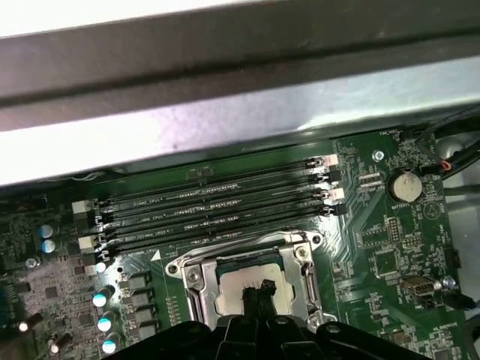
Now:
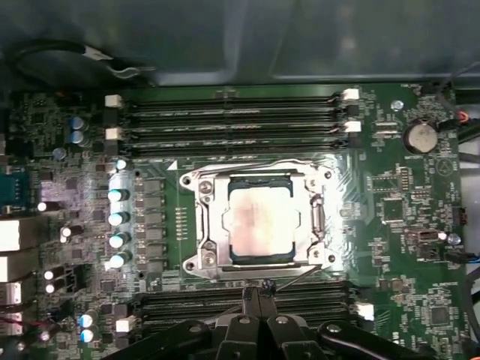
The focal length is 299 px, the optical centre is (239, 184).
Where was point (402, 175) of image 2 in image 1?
[391, 226]
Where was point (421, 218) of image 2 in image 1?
[414, 266]
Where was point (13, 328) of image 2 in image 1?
out of view
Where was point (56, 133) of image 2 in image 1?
[26, 240]
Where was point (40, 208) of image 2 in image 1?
[22, 329]
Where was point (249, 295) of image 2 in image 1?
on the gripper
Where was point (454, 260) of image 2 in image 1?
[452, 304]
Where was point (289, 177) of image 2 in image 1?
[277, 250]
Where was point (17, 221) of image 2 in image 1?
out of view
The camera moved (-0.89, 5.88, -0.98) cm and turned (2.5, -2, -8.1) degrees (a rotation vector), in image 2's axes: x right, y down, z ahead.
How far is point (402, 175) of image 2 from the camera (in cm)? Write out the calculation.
In image 1: (391, 226)
Lens distortion: small
Without the rotation = (391, 226) rotated by (-2.5, 2, 8.1) degrees = (397, 263)
Parallax in y = 263 - 175 = 88 px
Pixels from centre = 263 - 184 = 79 px
Depth = (focal length × move down - pixels from centre × move ahead) / parallax = (299 × 5.88 - 79 × (-0.98)) / 88 = (1758.12 - (-77.42)) / 88 = 1835.54 / 88 = 20.9 cm
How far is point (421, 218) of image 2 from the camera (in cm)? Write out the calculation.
In image 1: (414, 266)
Lens distortion: small
Without the rotation = (414, 266) rotated by (-2.5, 2, 8.1) degrees = (416, 308)
Parallax in y = 308 - 218 = 90 px
Pixels from centre = 308 - 184 = 124 px
Depth = (focal length × move down - pixels from centre × move ahead) / parallax = (299 × 5.88 - 124 × (-0.98)) / 90 = (1758.12 - (-121.52)) / 90 = 1879.64 / 90 = 20.9 cm
